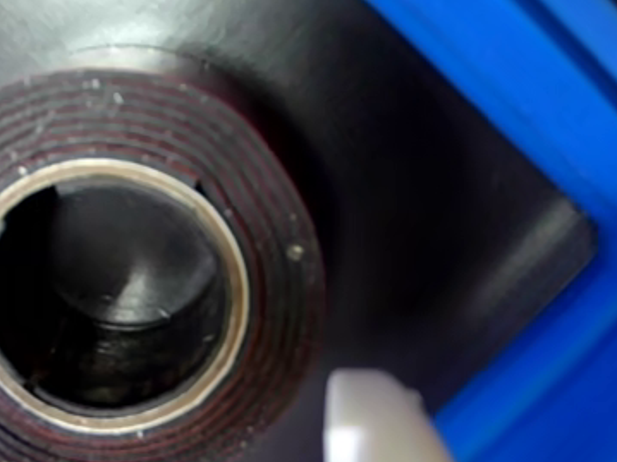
I want to know how far the surface at [21, 174] is from the red roll at [105, 280]. I need it in m. Answer: 0.043
depth of the surface at [243, 38]
I need it in m. Answer: 0.136
Of the two, the surface at [9, 151] and the surface at [358, 165], which is closest to the camera? Answer: surface at [9, 151]
Measure the surface at [243, 38] to the surface at [358, 165], straight line. I need it in m. Answer: 0.052
between the surface at [21, 174] and the surface at [275, 454] which is further from camera Answer: surface at [275, 454]
